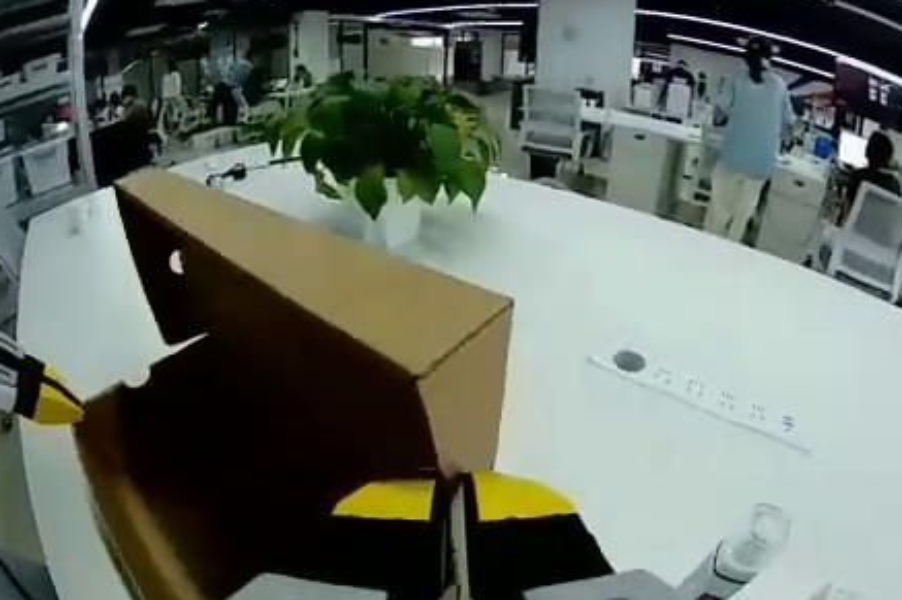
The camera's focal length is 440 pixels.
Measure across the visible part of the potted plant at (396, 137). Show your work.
Actual size ≈ 24.4 cm
Opposite edges: (341, 199), (443, 85)
Size in the image = sqrt((443 - 341)^2 + (199 - 85)^2) = 153 px
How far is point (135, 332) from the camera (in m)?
0.479
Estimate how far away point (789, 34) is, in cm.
374.0
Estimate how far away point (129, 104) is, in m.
4.232
